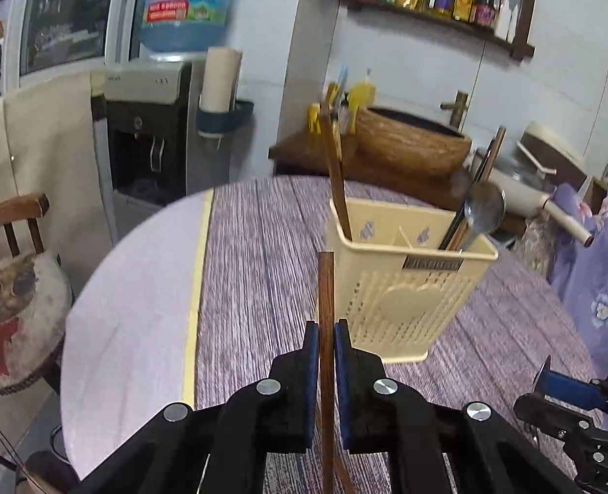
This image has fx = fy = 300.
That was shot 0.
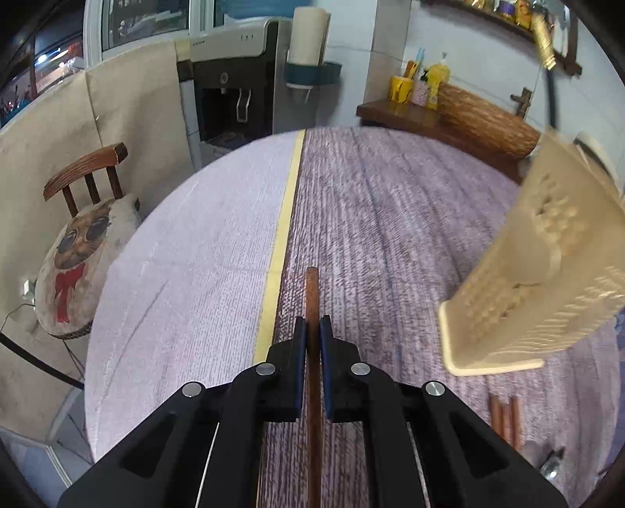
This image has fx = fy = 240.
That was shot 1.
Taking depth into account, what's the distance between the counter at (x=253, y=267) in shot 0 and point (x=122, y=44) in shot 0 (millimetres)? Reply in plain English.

Best guess: 907 mm.

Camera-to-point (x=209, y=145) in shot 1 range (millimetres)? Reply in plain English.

Looks like 698 mm.

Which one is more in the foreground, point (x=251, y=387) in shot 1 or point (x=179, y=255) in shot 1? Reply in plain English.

Looks like point (x=251, y=387) in shot 1.

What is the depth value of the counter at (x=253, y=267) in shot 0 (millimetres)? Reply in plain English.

402 mm, roughly.

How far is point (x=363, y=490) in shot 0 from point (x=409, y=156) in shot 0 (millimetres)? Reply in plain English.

My estimate is 776 mm.

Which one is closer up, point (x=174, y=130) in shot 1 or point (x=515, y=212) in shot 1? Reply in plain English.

That's point (x=515, y=212) in shot 1.

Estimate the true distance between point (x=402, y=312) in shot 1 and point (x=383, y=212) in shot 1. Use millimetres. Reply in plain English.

My estimate is 117 mm.

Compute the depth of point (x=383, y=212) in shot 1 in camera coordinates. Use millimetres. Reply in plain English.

That's 243 mm.

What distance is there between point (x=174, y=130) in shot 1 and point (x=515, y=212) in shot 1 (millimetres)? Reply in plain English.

About 871 mm, straight-line.

